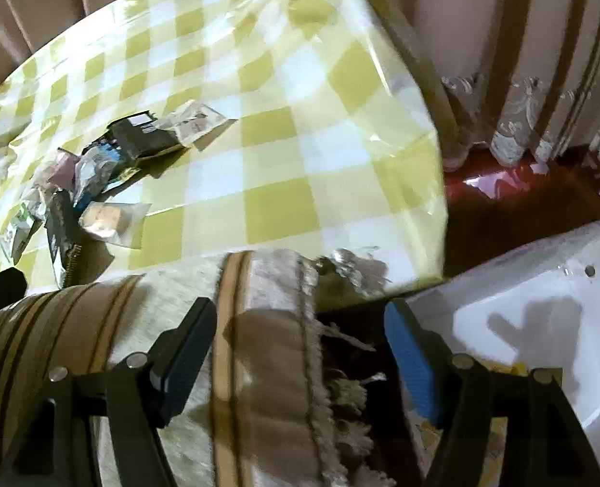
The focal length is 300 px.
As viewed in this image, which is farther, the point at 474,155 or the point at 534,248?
the point at 474,155

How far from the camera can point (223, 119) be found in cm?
30.3

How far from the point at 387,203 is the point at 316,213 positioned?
0.057 meters

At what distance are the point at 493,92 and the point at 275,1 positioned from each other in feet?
2.463

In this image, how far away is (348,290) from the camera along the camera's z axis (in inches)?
7.42

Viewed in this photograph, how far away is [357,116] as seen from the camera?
0.257 meters

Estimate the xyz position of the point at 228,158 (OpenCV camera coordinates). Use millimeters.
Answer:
(-70, -83, 275)

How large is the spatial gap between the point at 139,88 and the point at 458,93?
0.735 meters

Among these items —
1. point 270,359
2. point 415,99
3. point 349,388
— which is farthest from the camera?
point 415,99

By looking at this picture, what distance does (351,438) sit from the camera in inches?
5.11

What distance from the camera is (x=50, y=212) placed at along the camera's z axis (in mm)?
253

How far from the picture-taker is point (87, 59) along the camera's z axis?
1.350ft

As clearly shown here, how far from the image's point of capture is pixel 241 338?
129mm

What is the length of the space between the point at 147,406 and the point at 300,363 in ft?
0.265

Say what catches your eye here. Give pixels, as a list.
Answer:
- white bin (586, 311)

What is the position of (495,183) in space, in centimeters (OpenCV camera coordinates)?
(81.8, -23.9, 102.9)

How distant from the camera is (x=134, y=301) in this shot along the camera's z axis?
14.5cm

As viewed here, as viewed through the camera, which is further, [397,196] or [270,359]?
[397,196]
